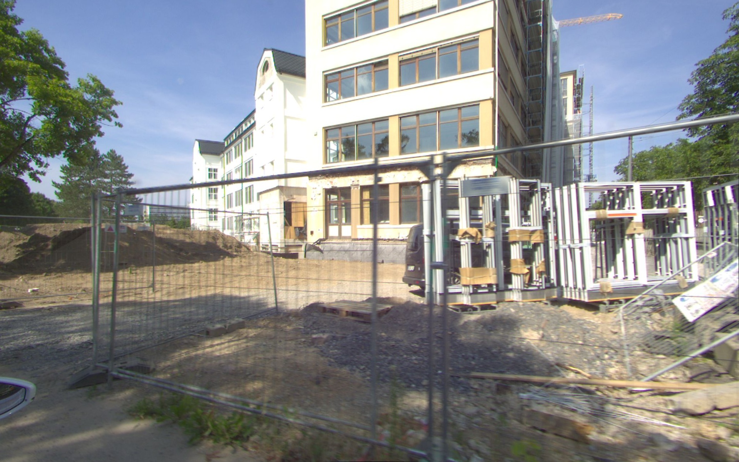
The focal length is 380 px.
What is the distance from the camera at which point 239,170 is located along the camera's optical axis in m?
66.3

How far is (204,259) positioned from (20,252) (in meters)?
9.17

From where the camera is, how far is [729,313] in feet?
15.2

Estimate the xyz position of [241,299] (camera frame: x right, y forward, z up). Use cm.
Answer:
(-320, 942, -148)

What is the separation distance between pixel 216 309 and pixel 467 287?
525cm

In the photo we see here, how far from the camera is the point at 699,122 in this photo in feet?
5.66

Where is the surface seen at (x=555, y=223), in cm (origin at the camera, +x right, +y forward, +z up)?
(385, 784, 30)

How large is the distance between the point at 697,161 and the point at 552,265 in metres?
17.9

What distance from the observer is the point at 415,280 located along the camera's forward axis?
9.20m

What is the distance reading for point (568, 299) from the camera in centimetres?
823

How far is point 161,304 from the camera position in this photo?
890cm

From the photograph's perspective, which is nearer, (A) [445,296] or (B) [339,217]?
(A) [445,296]

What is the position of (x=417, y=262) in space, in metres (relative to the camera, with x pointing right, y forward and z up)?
(1.17, 9.33, -0.59)

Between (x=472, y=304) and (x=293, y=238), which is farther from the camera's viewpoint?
(x=293, y=238)

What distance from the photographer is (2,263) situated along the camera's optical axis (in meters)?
15.5

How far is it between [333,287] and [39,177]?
64.0 ft

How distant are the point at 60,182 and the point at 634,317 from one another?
283 ft

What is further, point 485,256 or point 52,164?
point 52,164

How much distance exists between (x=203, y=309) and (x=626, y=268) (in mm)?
9073

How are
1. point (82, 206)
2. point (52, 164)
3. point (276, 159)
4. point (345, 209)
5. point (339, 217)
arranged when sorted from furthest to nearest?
1. point (82, 206)
2. point (276, 159)
3. point (345, 209)
4. point (339, 217)
5. point (52, 164)

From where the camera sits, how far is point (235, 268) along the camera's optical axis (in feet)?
54.0

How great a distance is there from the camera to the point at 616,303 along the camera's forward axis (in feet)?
26.9

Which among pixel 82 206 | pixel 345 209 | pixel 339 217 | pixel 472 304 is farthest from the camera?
pixel 82 206
